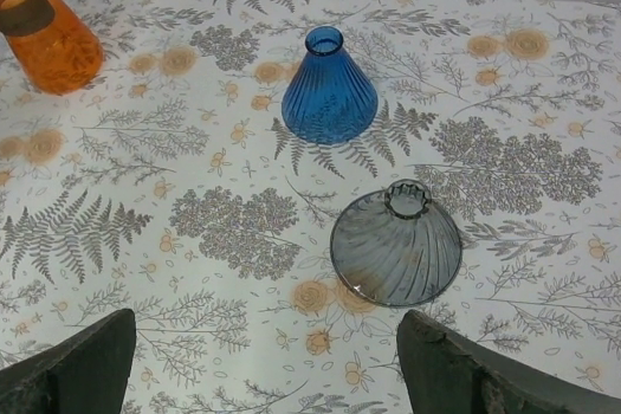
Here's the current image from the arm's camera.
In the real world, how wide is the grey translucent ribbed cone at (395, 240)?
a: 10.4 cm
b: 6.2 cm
a
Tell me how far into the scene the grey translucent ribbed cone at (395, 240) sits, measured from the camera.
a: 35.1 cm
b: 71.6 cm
a
